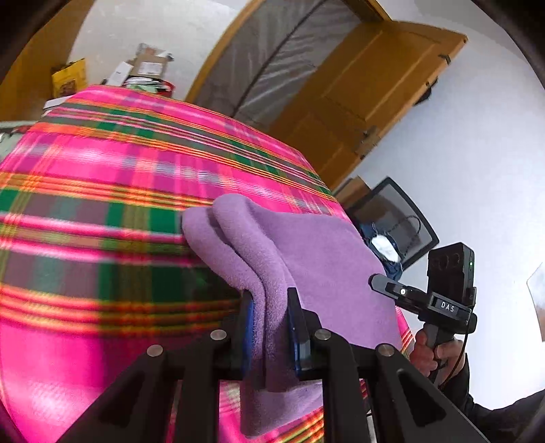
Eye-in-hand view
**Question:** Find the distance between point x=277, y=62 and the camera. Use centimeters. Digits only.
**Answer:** 122.5

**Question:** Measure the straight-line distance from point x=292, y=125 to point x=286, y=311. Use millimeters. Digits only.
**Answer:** 1639

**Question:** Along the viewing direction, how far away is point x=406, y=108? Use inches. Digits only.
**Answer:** 27.5

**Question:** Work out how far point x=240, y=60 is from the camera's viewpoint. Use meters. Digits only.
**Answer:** 1.135

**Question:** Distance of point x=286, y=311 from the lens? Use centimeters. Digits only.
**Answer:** 10.6

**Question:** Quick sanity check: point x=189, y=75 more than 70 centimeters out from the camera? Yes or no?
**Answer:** yes

